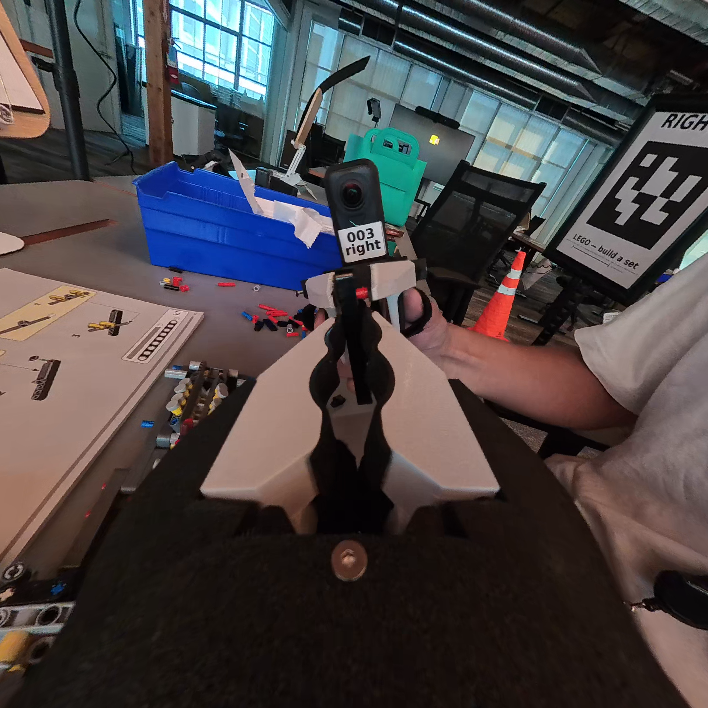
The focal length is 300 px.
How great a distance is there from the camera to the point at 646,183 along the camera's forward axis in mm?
539

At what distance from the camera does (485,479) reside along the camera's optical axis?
0.07 metres

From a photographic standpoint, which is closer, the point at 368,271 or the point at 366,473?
the point at 368,271

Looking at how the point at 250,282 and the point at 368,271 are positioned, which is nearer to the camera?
the point at 368,271

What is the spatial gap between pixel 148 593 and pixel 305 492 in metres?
0.03

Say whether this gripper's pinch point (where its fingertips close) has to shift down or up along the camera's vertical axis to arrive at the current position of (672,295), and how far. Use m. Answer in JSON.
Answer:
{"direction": "up", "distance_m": 0.045}

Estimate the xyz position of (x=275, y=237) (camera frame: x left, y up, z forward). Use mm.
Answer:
(109, 161, 411)

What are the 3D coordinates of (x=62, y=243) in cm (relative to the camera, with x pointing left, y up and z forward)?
(37.4, 14.2, 38.2)

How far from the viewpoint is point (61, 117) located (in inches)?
141.38

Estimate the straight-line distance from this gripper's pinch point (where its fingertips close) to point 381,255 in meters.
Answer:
0.15

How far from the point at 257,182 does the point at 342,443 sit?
112.9 centimetres

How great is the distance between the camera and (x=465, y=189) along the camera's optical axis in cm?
125.5

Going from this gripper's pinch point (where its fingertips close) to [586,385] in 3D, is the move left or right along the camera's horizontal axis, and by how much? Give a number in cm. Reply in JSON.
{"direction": "right", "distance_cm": 26.0}

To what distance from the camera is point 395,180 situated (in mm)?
1208

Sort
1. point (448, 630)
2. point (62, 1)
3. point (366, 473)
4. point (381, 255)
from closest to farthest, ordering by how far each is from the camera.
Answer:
point (448, 630) → point (366, 473) → point (381, 255) → point (62, 1)

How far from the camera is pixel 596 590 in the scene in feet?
0.16

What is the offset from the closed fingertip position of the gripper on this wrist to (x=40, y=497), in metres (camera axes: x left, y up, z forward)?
(0.173, -0.093, 0.011)

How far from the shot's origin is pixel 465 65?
4988 mm

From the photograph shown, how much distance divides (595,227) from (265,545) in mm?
818

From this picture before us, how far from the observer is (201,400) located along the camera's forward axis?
227mm

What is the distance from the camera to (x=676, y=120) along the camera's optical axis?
507 millimetres

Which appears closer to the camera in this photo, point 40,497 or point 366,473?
point 40,497

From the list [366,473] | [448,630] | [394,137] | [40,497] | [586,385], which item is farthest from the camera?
[394,137]

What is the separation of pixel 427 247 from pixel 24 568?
1.41m

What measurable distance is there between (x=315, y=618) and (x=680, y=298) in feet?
1.38

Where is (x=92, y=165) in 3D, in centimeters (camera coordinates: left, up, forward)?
(256.1, 185.3, 291.2)

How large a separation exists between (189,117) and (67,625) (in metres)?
5.73
